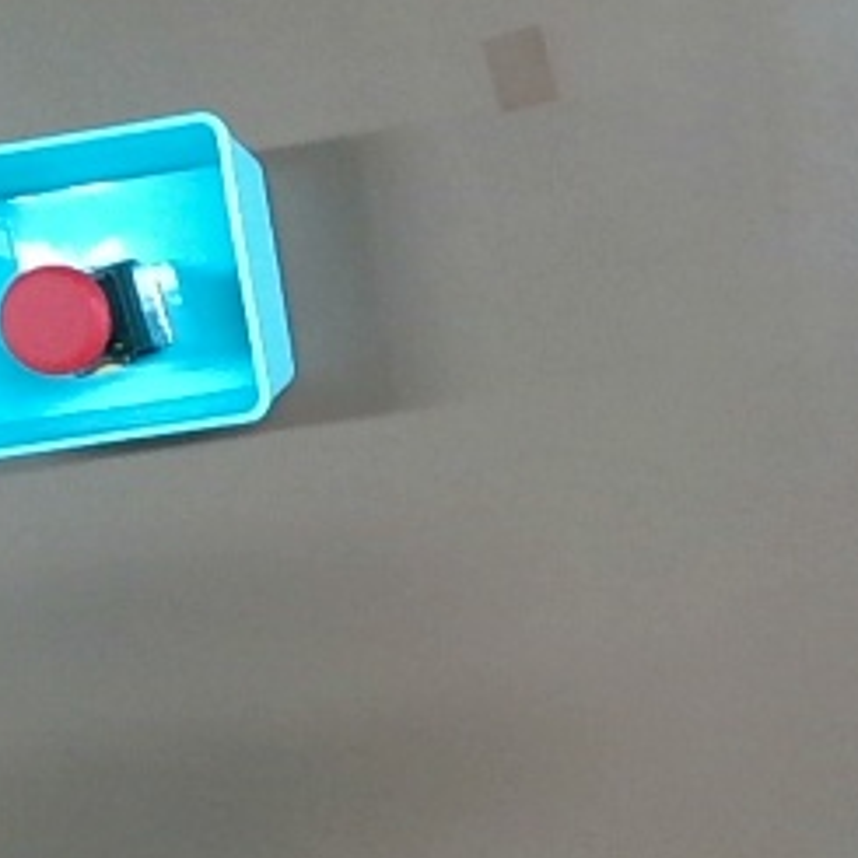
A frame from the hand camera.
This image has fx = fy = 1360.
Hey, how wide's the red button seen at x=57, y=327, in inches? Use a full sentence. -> Side to side, the width of the red button seen at x=57, y=327 is about 1.5 in.
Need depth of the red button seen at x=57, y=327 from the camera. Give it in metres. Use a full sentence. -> The camera sees the red button seen at x=57, y=327 at a depth of 0.465 m.
